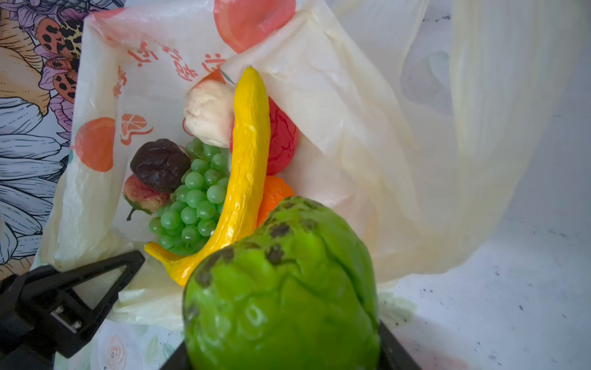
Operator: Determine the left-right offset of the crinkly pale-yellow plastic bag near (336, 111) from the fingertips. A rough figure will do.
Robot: I'd say 3cm right.
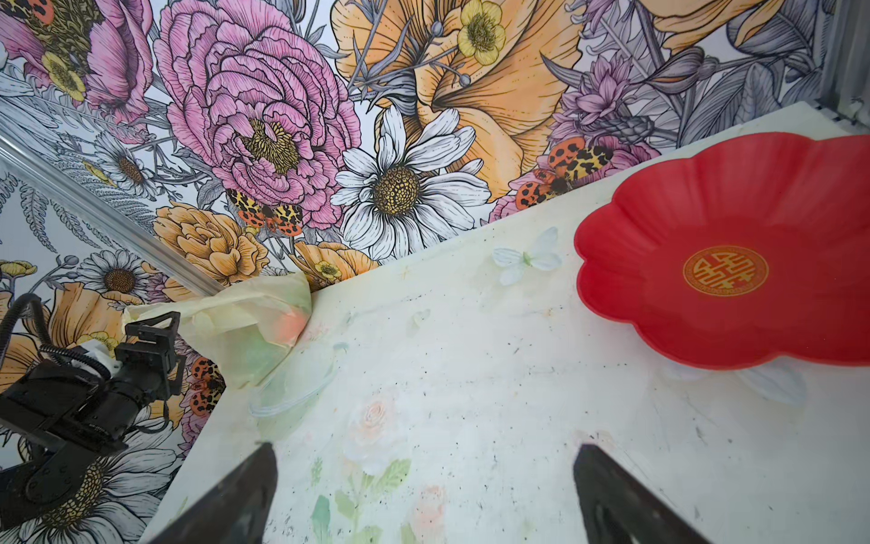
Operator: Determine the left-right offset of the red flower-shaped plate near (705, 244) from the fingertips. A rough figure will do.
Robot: I'd say 30cm right.
